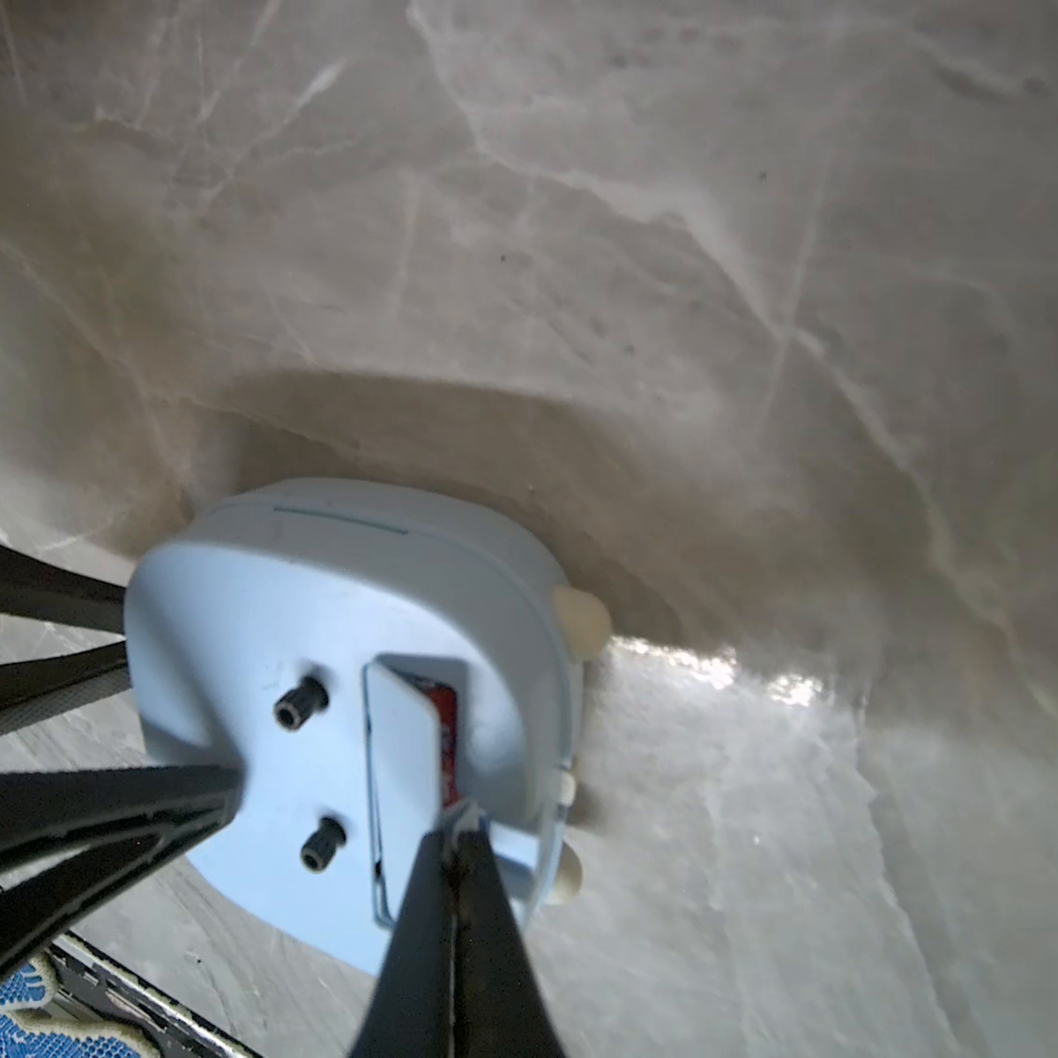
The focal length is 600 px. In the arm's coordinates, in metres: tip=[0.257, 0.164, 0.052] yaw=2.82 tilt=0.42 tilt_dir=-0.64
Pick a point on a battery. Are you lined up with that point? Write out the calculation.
Battery: at (450, 727)
Spot straight below the gripper: (473, 824)
Gap right in the image ≈ -0.004 m
Gap up in the image ≈ 0.018 m
Image right, in the arm's axes = (cos(yaw), sin(yaw)) = (cos(2.82), sin(2.82)) = (-0.949, 0.316)
Image up, in the arm's axes = (-sin(yaw), cos(yaw)) = (-0.316, -0.949)
Move = gap right × image right + gap up × image up = -0.004 × (-0.949, 0.316) + 0.018 × (-0.316, -0.949) = (-0.002, -0.018) m
Goal = tip + move = (0.257, 0.164) + (-0.002, -0.018) = (0.255, 0.146) m
Length of the move = √((-0.002)² + (-0.018)²) = 0.018 m
Lined up (within 0.02 m)? 0.018 < 0.02, so yes
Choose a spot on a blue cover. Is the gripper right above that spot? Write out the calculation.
Blue cover: at (404, 761)
Spot straight below the gripper: (473, 824)
Gap right in the image ≈ -0.012 m
Gap up in the image ≈ 0.010 m
Image right, in the arm's axes = (cos(yaw), sin(yaw)) = (cos(2.82), sin(2.82)) = (-0.949, 0.316)
Image up, in the arm's axes = (-sin(yaw), cos(yaw)) = (-0.316, -0.949)
Move = gap right × image right + gap up × image up = -0.012 × (-0.949, 0.316) + 0.010 × (-0.316, -0.949) = (0.008, -0.013) m
Goal = tip + move = (0.257, 0.164) + (0.008, -0.013) = (0.265, 0.151) m
Length of the move = √(0.008² + (-0.013)²) = 0.015 m
Lined up (within 0.02 m)? 0.015 < 0.02, so yes
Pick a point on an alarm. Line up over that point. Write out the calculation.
Alarm: at (340, 596)
Spot straight below the gripper: (473, 824)
Gap right in the image ≈ -0.023 m
Gap up in the image ≈ 0.037 m
Image right, in the arm's axes = (cos(yaw), sin(yaw)) = (cos(2.82), sin(2.82)) = (-0.949, 0.316)
Image up, in the arm's axes = (-sin(yaw), cos(yaw)) = (-0.316, -0.949)
Move = gap right × image right + gap up × image up = -0.023 × (-0.949, 0.316) + 0.037 × (-0.316, -0.949) = (0.010, -0.042) m
Goal = tip + move = (0.257, 0.164) + (0.010, -0.042) = (0.267, 0.122) m
Length of the move = √(0.010² + (-0.042)²) = 0.043 m
Lined up to begin with (within 0.02 m)? 0.043 ≥ 0.02, so no
